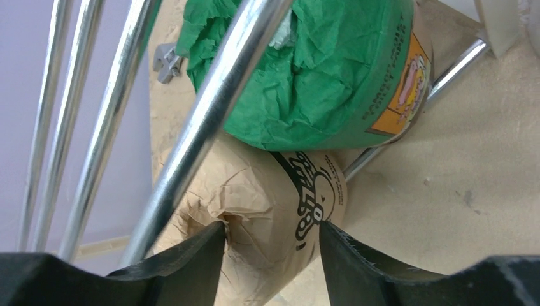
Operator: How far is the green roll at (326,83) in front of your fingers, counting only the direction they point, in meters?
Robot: Approximately 0.007 meters
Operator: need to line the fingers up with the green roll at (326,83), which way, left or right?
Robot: Right
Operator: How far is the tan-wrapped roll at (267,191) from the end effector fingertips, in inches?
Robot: Approximately 1.0 inches
